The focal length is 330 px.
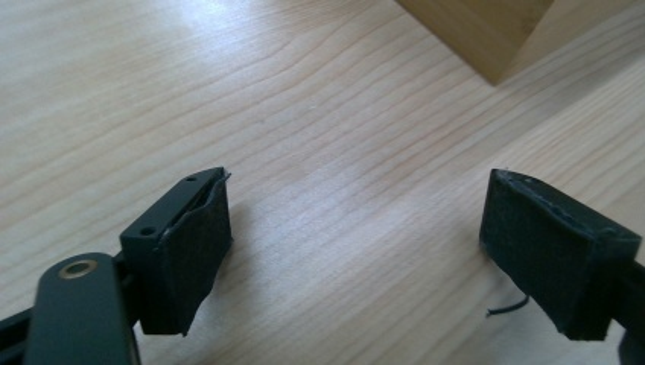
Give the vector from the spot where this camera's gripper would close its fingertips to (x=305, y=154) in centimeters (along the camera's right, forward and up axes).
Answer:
(-1.6, 0.2, 1.6)

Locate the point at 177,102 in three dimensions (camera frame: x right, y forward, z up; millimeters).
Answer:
(-54, 124, 30)

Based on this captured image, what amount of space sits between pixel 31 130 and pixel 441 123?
149mm

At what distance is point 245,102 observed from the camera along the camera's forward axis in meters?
0.124

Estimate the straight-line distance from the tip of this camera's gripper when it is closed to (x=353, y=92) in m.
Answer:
0.044

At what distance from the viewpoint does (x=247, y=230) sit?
0.102 meters

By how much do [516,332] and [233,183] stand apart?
95 millimetres

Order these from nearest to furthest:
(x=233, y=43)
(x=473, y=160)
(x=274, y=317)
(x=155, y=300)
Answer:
(x=155, y=300), (x=274, y=317), (x=473, y=160), (x=233, y=43)

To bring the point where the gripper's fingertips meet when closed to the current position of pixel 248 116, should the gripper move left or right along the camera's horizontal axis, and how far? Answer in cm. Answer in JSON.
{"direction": "left", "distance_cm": 3.7}

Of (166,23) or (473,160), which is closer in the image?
(473,160)

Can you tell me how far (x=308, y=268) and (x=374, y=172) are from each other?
1.53 inches

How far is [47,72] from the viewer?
0.129m

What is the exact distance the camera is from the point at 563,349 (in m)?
0.088

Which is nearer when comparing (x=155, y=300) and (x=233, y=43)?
(x=155, y=300)

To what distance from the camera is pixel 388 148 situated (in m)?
0.116

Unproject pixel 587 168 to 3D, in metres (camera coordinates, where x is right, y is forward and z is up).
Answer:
(0.093, 0.113, 0.005)

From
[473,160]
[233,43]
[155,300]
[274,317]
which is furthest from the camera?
[233,43]

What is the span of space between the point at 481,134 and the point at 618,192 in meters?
0.047

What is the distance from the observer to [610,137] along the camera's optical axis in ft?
0.388

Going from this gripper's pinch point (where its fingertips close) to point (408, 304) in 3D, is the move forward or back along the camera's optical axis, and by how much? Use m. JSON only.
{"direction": "back", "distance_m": 0.019}

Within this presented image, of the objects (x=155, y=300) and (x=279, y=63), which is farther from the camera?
(x=279, y=63)

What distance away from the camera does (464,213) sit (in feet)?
0.346

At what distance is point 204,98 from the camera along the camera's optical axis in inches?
4.91

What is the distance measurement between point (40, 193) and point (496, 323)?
14.6cm

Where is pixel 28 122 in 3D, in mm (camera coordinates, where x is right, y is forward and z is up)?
(-107, 119, 22)

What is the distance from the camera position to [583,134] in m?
0.119
